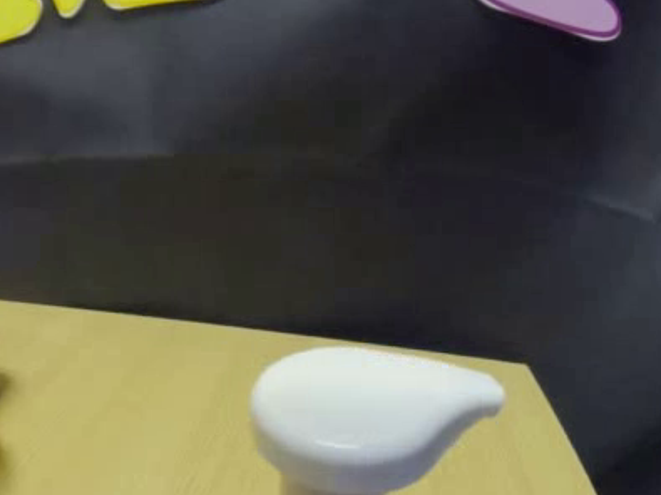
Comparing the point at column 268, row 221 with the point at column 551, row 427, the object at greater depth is the point at column 268, row 221.
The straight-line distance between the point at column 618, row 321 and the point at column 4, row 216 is 78.3 cm.
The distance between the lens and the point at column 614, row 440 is 69.4 cm.
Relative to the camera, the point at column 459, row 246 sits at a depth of 60.8 cm.
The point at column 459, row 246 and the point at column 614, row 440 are 42.3 cm apart.
